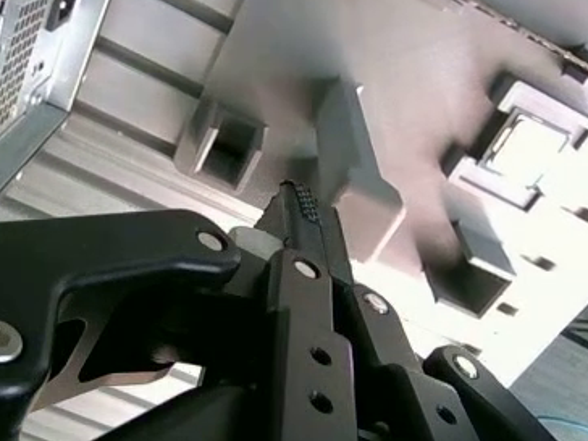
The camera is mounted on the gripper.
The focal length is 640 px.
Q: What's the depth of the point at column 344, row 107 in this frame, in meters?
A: 0.323 meters from the camera.
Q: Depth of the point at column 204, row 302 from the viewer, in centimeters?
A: 11.1 centimeters.
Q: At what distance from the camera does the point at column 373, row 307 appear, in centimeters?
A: The point at column 373, row 307 sits about 12.9 centimeters away.
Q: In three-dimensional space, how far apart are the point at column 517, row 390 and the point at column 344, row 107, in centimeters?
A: Around 145.2 centimeters, point to point.
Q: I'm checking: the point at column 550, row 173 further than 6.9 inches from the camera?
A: Yes
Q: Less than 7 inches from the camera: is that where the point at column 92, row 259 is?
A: Yes
